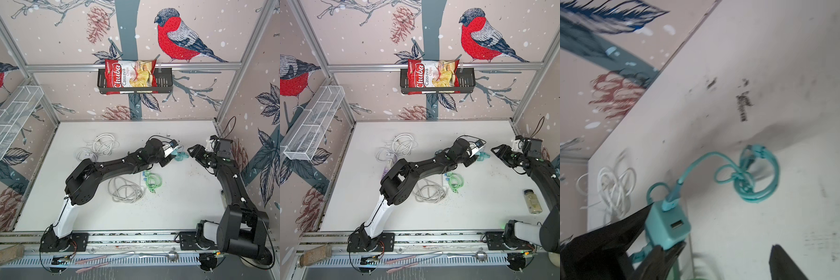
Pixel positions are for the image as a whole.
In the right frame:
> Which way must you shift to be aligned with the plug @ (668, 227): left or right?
Left.
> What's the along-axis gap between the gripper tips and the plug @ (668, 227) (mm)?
Approx. 52 millimeters.
